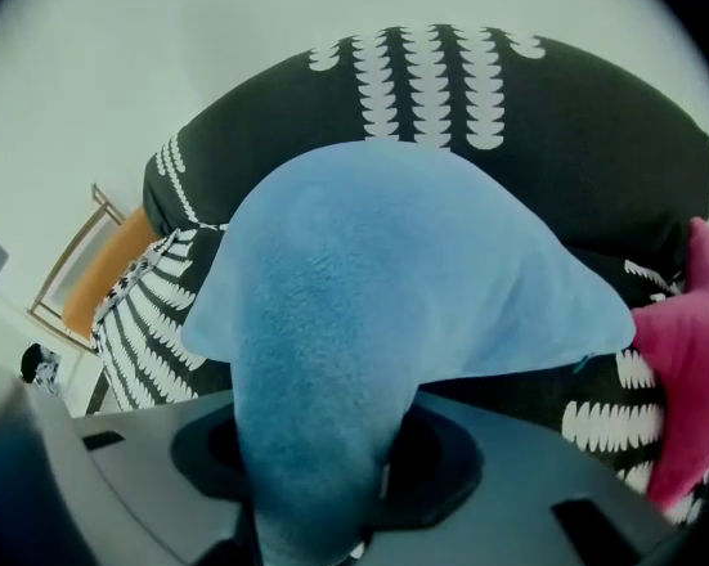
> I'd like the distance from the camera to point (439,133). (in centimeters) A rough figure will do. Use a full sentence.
In this image, the depth of point (439,133) is roughly 22 cm.
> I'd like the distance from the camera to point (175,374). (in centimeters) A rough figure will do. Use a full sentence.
In this image, the depth of point (175,374) is roughly 21 cm.
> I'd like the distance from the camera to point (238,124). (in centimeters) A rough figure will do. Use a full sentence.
In this image, the depth of point (238,124) is roughly 28 cm.
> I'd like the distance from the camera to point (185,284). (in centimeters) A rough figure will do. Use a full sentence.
In this image, the depth of point (185,284) is roughly 32 cm.
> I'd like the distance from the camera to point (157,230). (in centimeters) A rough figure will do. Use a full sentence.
In this image, the depth of point (157,230) is roughly 52 cm.
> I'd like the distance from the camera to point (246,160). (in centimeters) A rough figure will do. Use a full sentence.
In this image, the depth of point (246,160) is roughly 33 cm.
